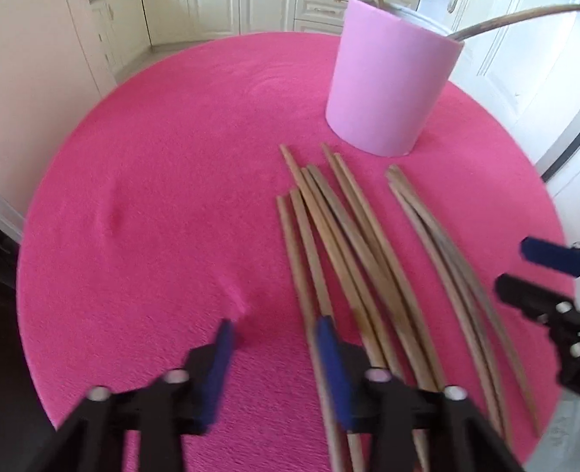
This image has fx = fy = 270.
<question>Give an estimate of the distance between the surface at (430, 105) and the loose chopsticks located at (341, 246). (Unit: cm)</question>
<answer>12.1 cm</answer>
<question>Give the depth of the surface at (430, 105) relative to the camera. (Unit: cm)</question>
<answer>15.1 cm</answer>
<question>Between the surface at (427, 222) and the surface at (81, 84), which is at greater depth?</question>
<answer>the surface at (81, 84)</answer>
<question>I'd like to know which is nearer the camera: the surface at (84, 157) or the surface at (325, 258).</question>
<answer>the surface at (325, 258)</answer>
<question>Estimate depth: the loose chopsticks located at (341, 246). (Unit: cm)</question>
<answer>14.7 cm</answer>
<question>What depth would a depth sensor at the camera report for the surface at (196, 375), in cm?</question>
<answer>7.5 cm</answer>
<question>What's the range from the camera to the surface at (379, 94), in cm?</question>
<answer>14.8 cm</answer>
